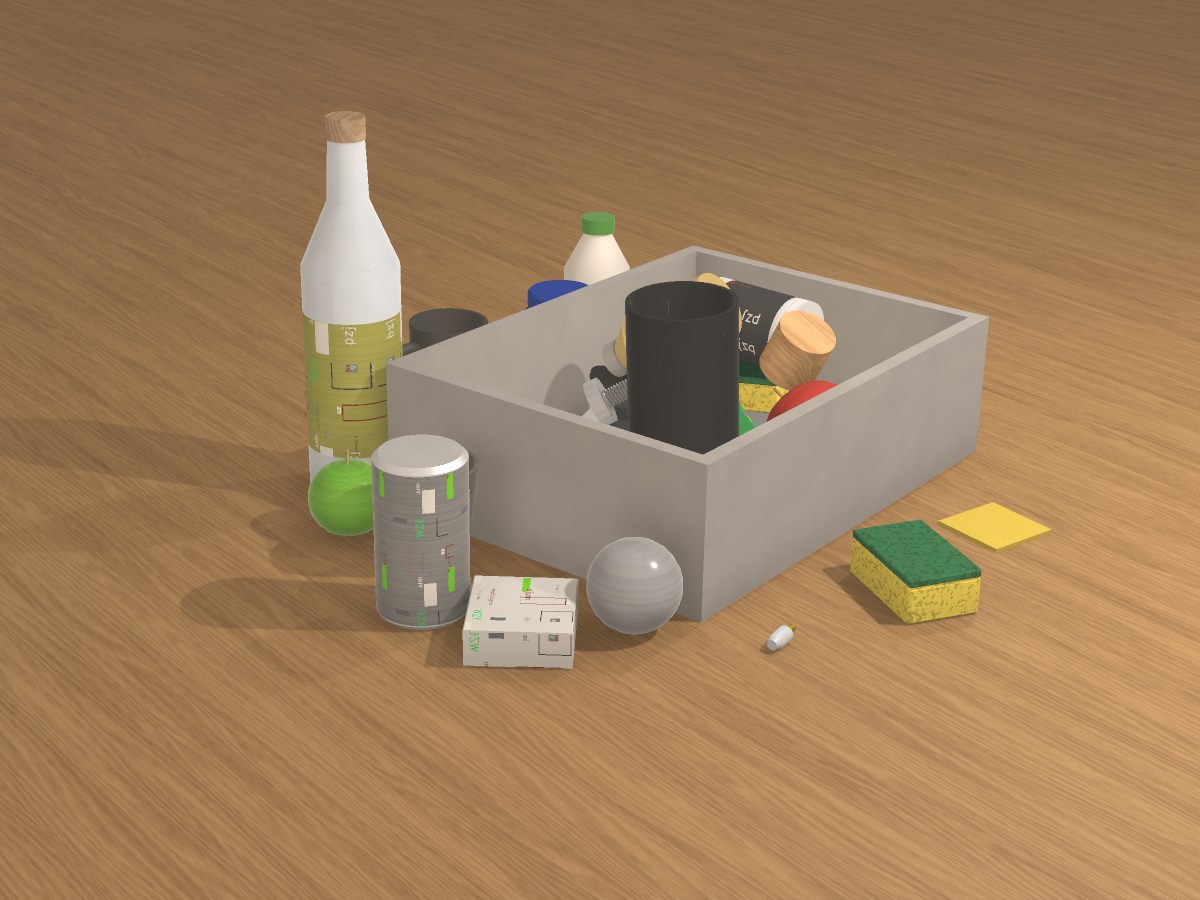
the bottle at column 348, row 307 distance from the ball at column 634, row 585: 0.33 m
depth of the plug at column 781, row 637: 1.33 m
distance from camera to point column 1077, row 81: 3.00 m
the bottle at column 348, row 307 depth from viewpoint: 1.48 m
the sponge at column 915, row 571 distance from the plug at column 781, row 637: 0.11 m
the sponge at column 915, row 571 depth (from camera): 1.37 m
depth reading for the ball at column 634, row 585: 1.32 m
